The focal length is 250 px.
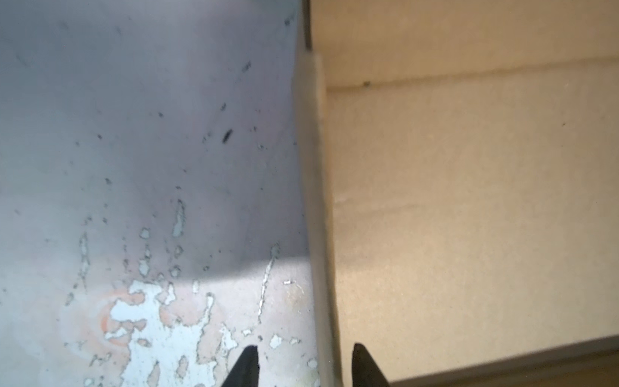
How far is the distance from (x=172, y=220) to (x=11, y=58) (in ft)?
0.252

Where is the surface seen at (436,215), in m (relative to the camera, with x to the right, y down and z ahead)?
(0.062, 0.011, 0.124)

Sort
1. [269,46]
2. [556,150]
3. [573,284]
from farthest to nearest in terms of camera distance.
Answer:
1. [573,284]
2. [556,150]
3. [269,46]

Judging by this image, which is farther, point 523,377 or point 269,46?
point 523,377

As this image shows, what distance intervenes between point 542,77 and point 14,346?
0.272 m

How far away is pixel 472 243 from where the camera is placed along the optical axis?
0.130m

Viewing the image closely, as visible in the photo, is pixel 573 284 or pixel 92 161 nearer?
pixel 92 161

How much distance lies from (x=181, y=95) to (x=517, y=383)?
238 mm

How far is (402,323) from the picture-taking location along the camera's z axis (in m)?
0.136

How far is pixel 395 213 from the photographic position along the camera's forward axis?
12.2 centimetres

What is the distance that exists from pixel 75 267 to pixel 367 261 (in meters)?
0.137

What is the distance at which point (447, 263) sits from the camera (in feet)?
0.431

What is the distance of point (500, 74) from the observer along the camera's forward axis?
114 millimetres

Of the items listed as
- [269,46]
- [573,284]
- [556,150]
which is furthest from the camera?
[573,284]

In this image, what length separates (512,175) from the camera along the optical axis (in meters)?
0.125

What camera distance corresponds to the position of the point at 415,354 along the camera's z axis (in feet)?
0.466

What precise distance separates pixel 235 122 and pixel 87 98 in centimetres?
5.6

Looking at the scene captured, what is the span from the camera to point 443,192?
0.400ft

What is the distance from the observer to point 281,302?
0.127 metres

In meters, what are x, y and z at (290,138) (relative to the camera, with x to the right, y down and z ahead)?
(-0.009, -0.022, 0.110)

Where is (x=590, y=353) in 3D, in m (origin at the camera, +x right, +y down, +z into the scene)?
(0.180, 0.095, 0.160)

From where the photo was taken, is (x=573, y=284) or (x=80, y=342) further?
(x=573, y=284)

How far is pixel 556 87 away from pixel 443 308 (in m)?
0.112
